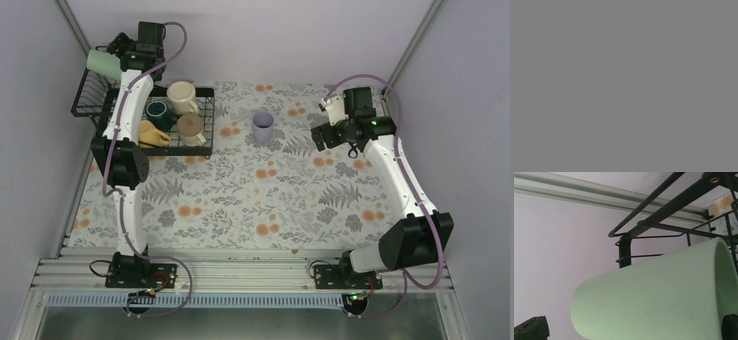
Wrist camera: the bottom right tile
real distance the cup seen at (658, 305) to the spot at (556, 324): 23 centimeters
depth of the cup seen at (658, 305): 10 centimeters
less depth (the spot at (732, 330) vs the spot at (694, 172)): The spot at (732, 330)
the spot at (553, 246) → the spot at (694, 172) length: 26 centimeters
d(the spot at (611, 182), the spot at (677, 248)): 20 centimeters
